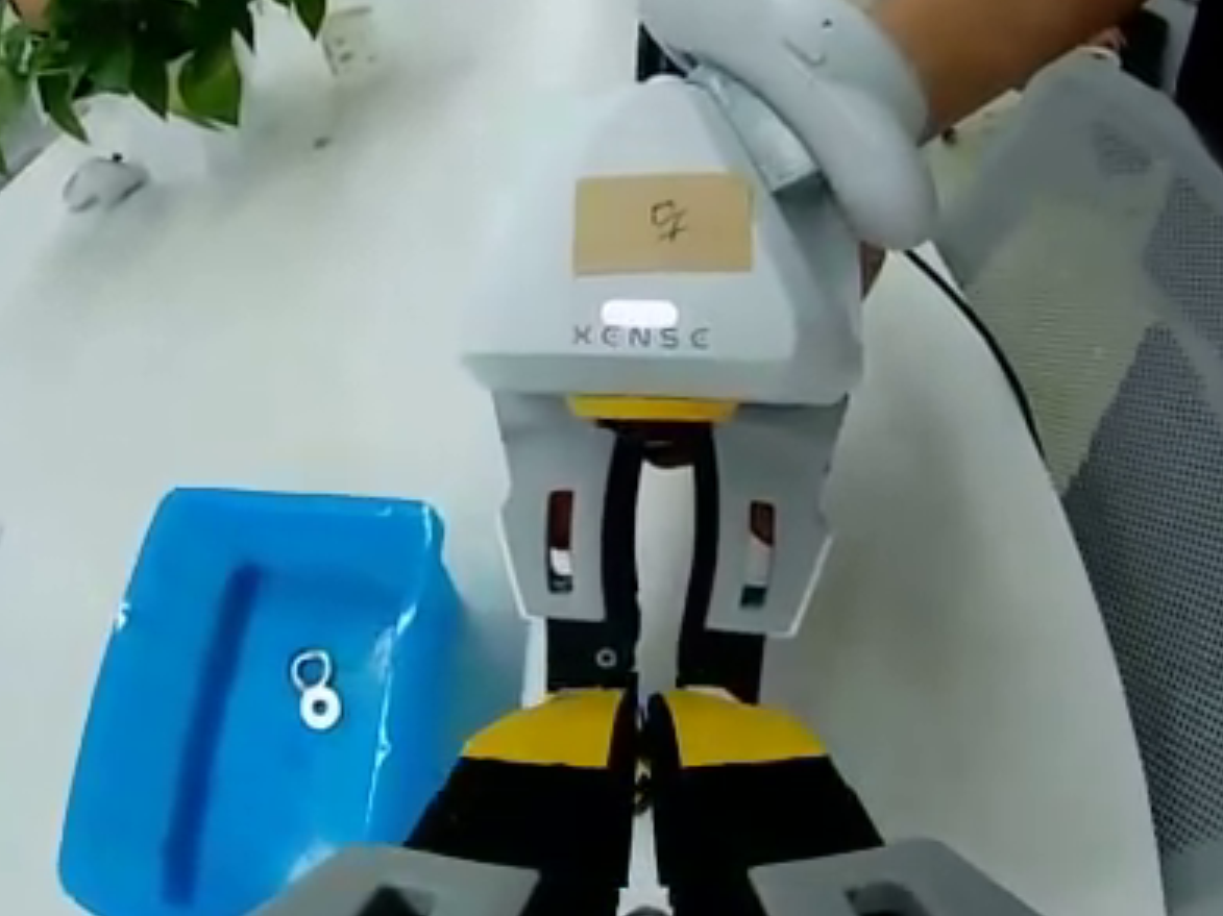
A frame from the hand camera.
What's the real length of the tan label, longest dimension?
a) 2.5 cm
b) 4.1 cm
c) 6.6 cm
a
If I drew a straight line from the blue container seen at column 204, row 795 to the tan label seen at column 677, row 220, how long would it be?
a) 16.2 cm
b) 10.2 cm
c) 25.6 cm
c
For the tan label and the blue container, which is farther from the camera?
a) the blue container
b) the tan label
a
